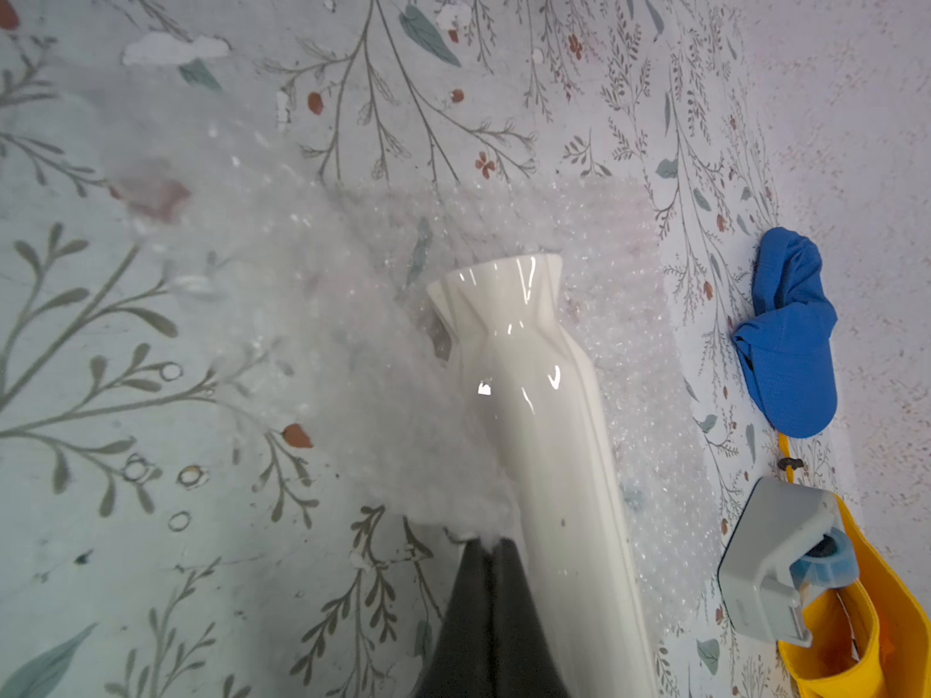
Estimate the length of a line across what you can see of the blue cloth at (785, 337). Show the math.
True span ≈ 18.7 cm
Opposite edges: (785, 229), (785, 433)
Span in the image = 433 - 229 = 204 px
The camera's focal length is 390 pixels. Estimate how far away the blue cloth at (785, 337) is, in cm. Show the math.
Depth = focal length · true span / span in the image = 390 · 18.7 / 204 = 35.8 cm
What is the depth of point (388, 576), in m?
0.147
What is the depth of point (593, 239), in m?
0.244
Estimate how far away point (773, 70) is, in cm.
47.3
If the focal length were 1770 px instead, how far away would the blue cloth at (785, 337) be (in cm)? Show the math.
Depth = focal length · true span / span in the image = 1770 · 18.7 / 204 = 162.2 cm
